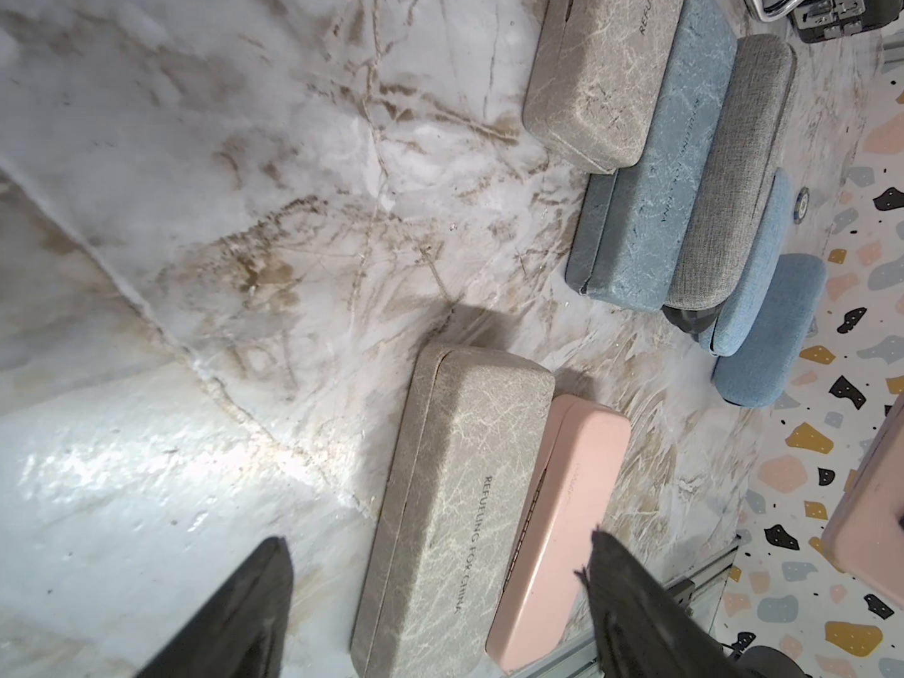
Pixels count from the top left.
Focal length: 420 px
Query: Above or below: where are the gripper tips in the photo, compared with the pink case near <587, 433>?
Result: In the photo, the gripper tips are below the pink case near <587, 433>.
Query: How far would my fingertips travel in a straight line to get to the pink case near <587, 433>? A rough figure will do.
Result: The fingertips are 179 mm from the pink case near <587, 433>.
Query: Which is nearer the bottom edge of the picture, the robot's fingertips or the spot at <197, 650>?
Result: The spot at <197, 650> is closer to the bottom edge than the robot's fingertips.
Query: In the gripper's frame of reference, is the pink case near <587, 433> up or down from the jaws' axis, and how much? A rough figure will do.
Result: The up/down move of the end effector in its own frame that lines it up with the pink case near <587, 433> is 83 mm down.
